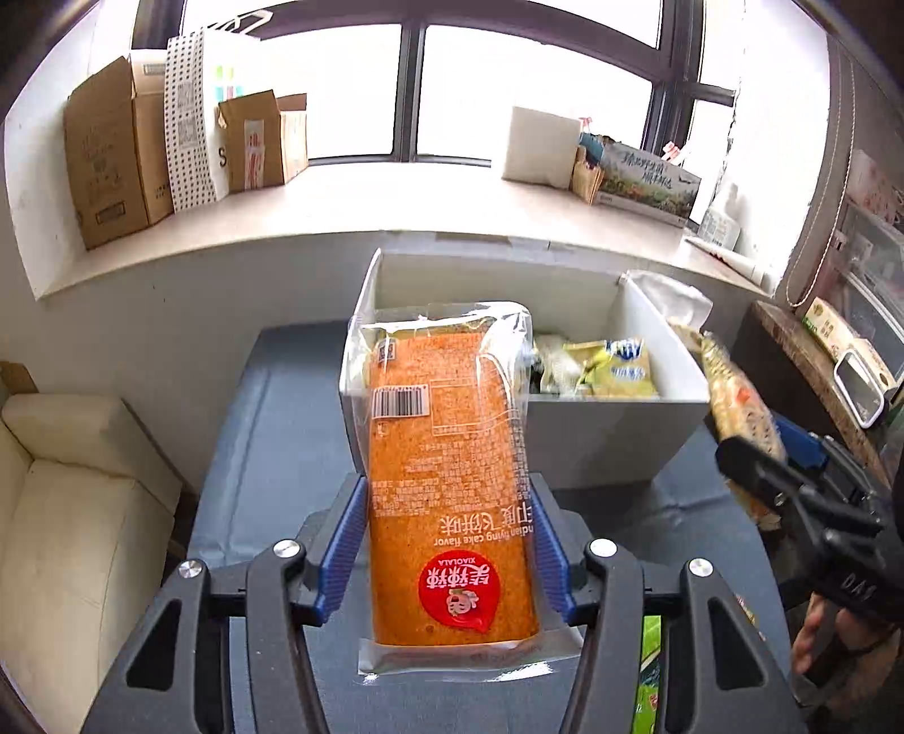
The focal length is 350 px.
Question: I need the 3D location of the orange snack packet in the camera's coordinate frame (x right, y down, z forward). What is it in centimetres?
Answer: (0.0, 2.7, 12.1)

